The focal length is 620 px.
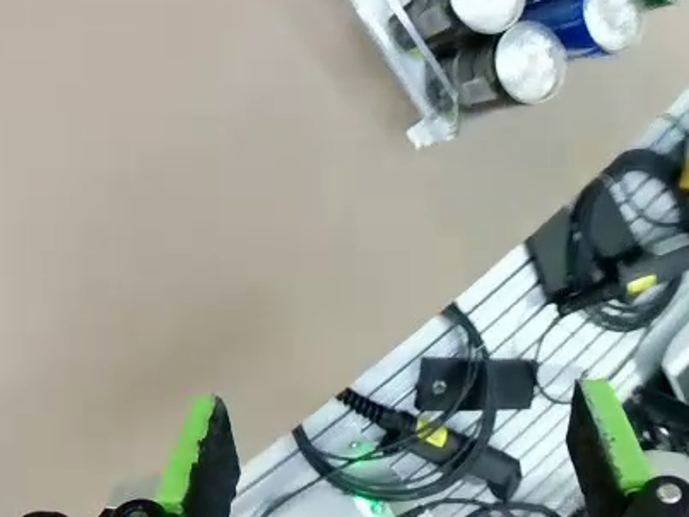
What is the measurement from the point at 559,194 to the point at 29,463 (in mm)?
505

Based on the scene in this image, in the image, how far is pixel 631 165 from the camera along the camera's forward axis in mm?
717

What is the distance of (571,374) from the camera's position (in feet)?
2.420

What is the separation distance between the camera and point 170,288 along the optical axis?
17.60 inches

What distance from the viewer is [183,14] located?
419 millimetres

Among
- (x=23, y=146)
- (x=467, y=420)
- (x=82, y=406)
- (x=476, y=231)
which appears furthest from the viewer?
(x=467, y=420)

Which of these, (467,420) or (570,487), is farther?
(570,487)

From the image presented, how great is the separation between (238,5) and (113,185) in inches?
6.33

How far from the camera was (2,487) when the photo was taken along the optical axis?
43.2cm

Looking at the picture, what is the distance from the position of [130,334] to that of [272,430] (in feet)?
0.450

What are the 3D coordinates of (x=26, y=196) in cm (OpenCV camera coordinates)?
(-23.0, -4.3, 40.7)

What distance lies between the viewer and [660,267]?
70.0cm

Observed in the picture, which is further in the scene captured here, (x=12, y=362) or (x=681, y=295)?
(x=681, y=295)

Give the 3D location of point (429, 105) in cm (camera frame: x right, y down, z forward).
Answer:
(6.7, -12.0, 47.4)

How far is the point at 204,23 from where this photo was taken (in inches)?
16.72

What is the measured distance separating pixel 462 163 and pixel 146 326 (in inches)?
11.08

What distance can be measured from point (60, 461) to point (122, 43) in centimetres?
32.5

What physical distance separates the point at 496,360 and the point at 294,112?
40.0 centimetres

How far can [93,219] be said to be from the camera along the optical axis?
0.424 metres

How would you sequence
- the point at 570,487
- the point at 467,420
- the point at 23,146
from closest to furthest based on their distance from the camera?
1. the point at 23,146
2. the point at 467,420
3. the point at 570,487

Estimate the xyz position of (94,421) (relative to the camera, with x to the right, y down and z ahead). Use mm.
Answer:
(-194, 128, 446)

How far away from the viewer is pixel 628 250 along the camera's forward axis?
73.2 cm

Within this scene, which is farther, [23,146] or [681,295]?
[681,295]
